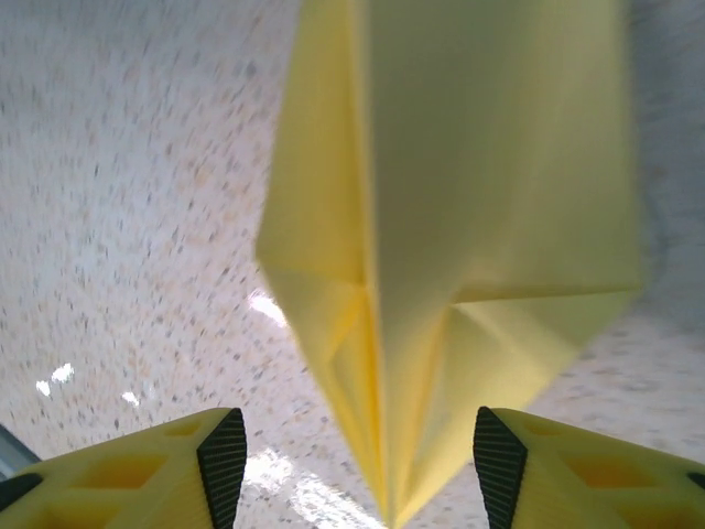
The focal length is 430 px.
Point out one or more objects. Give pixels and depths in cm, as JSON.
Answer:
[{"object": "plane", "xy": [463, 198], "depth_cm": 13.0}]

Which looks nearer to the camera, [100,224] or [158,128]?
[158,128]

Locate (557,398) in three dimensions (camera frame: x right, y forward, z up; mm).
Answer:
(66, 139, -42)

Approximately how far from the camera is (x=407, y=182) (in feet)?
0.43

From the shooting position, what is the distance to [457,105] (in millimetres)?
127

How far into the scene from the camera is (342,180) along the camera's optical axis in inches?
5.46

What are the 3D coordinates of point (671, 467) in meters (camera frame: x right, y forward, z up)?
(0.047, 0.063, -0.029)

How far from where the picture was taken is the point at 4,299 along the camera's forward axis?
251 millimetres

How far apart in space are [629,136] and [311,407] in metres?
0.15

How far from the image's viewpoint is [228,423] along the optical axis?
3.26 inches

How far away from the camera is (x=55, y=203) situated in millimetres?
220

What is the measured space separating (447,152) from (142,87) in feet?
0.46

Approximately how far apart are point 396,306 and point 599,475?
75 millimetres

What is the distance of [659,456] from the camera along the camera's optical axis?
0.07 meters

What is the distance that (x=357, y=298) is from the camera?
0.457 feet

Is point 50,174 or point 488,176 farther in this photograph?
point 50,174

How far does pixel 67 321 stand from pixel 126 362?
0.04 metres

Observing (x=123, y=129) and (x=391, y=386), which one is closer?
(x=391, y=386)
